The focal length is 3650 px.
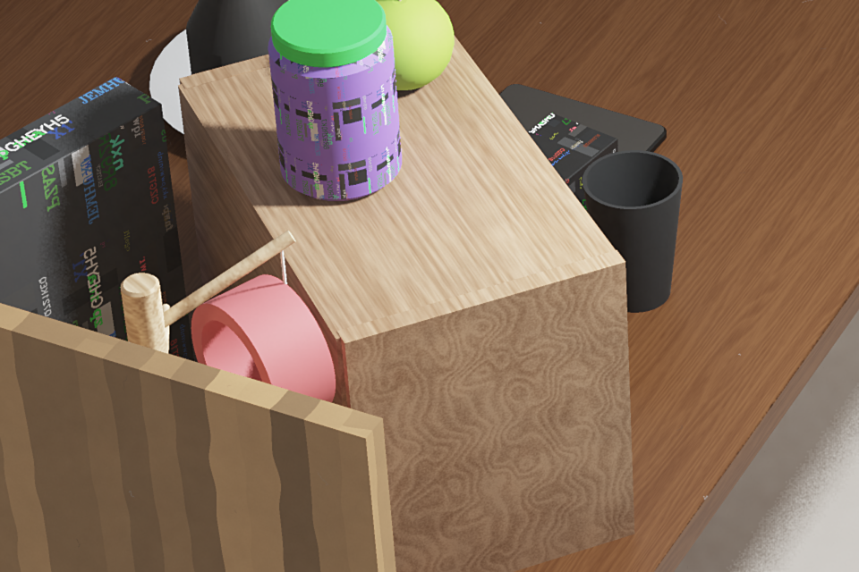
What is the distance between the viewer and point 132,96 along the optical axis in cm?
263.4

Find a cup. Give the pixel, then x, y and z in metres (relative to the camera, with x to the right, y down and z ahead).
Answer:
(638, 219), at (0.159, -0.051, 2.784)

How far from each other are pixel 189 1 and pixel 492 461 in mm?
831

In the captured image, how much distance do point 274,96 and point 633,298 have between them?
42.1 cm

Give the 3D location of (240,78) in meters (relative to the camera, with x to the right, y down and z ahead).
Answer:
(-0.140, -0.154, 2.703)

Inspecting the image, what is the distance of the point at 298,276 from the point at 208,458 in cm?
34.9

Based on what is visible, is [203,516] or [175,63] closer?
[203,516]

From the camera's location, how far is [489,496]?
8.435 ft

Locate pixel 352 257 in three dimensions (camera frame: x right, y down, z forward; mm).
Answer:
(-53, -19, 2518)

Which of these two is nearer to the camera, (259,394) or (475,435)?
(259,394)

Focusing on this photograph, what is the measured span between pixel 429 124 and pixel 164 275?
23.4 centimetres

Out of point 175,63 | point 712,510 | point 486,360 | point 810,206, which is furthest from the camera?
point 175,63

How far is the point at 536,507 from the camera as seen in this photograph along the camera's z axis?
8.510 feet

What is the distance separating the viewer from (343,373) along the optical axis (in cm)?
246.6

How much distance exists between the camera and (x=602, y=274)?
2494mm

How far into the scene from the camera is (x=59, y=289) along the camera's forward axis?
2632 millimetres

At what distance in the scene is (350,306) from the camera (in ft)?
8.12

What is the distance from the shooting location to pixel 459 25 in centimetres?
319.1
